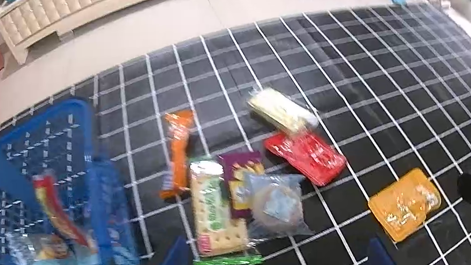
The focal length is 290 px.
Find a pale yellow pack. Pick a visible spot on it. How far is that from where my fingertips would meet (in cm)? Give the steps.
Where the fingertips would meet: at (275, 234), depth ≈ 13.1 cm
Pale yellow pack: at (278, 110), depth ≈ 35.4 cm
Forward = object depth - fingertip depth = 35.4 - 13.1 = 22.3 cm
Right of the fingertips ≈ 0.3 cm
Down from the fingertips ≈ -9.6 cm
Straight-line distance = √(forward² + right² + down²) = √(22.3² + 0.3² + (-9.6)²) = 24.3 cm
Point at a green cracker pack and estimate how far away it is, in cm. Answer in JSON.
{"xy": [214, 211], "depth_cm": 28.7}
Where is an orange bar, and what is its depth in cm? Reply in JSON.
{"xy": [177, 155], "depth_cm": 30.5}
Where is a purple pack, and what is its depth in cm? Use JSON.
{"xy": [239, 172], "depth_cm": 30.5}
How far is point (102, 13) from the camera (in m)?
1.17
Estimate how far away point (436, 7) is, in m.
0.56
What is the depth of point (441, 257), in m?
0.28
